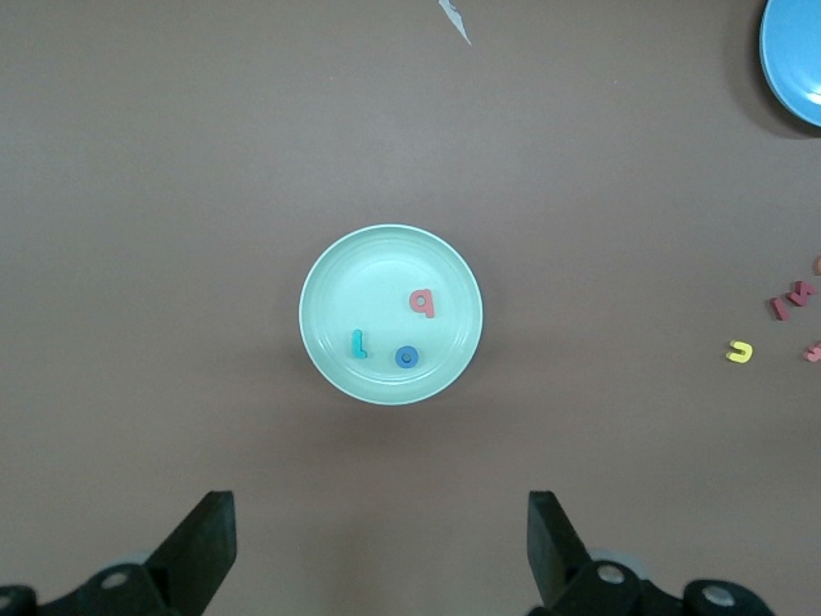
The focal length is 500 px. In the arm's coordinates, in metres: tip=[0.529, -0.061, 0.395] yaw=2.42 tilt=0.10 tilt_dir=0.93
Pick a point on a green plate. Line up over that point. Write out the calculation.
Green plate: pixel (391, 298)
Where the gripper would land: (402, 303)
Offset right in the picture ≈ -0.012 m
Offset up in the picture ≈ 0.006 m
Picture right, in the arm's axes = (cos(yaw), sin(yaw)) = (cos(2.42), sin(2.42)) = (-0.751, 0.661)
Picture up, in the arm's axes = (-sin(yaw), cos(yaw)) = (-0.661, -0.751)
Move = offset right × picture right + offset up × picture up = -0.012 × (-0.751, 0.661) + 0.006 × (-0.661, -0.751) = (0.005, -0.012) m
Target = tip + move = (0.529, -0.061) + (0.005, -0.012) = (0.534, -0.073) m
Distance to move = √(0.005² + (-0.012)²) = 0.013 m
Already lined up (within 0.02 m)? 0.013 < 0.02, so yes
